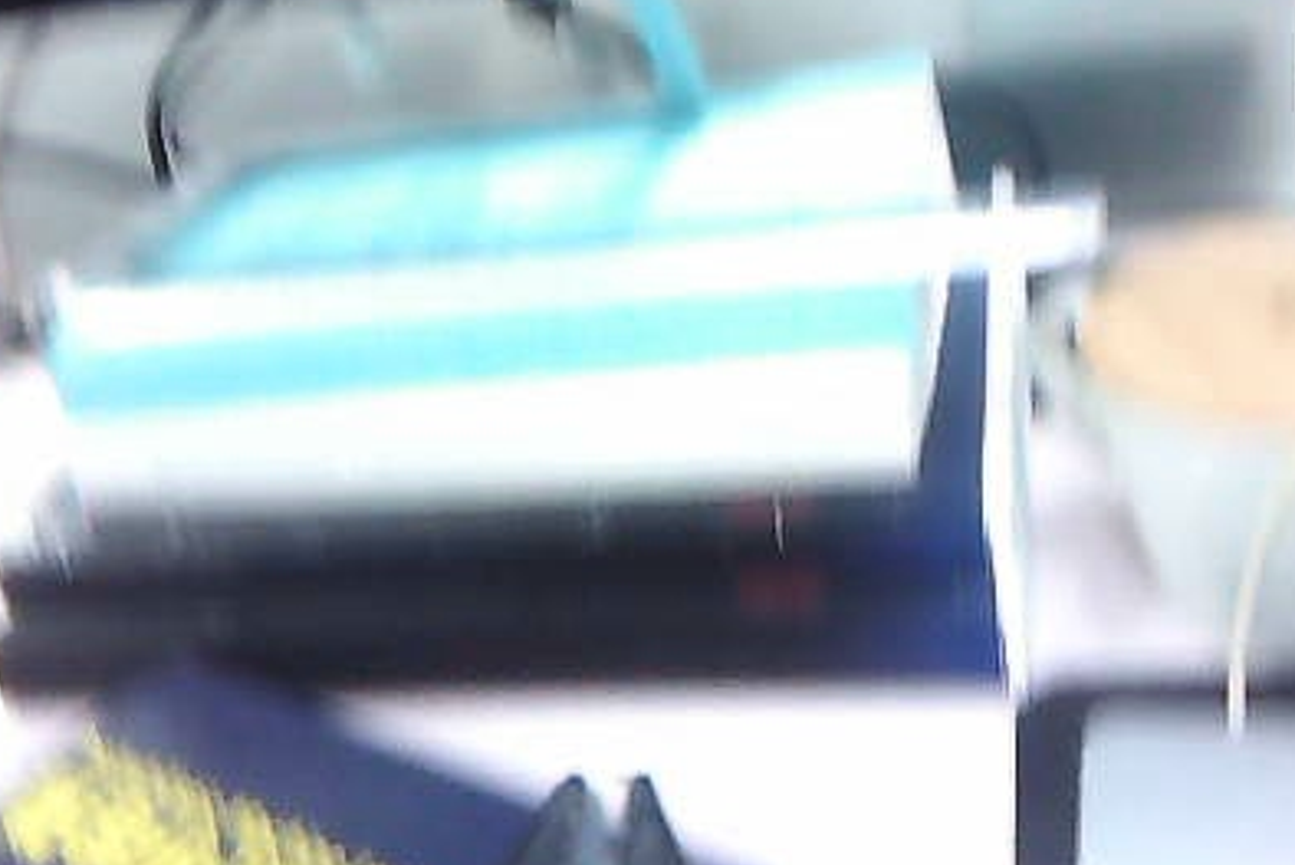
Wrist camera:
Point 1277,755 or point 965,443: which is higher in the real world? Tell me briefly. Point 965,443 is higher.
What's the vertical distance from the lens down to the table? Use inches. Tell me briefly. The camera is at 10.4 inches.
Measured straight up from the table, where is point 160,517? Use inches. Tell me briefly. It's 1.8 inches up.
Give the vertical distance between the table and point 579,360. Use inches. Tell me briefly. It's 3.1 inches up.
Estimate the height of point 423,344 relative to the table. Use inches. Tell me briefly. Its height is 3.4 inches.
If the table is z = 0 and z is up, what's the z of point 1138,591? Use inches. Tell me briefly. It's 0.0 inches up.
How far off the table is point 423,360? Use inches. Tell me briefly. Its height is 3.2 inches.
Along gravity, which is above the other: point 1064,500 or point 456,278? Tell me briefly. It's point 456,278.
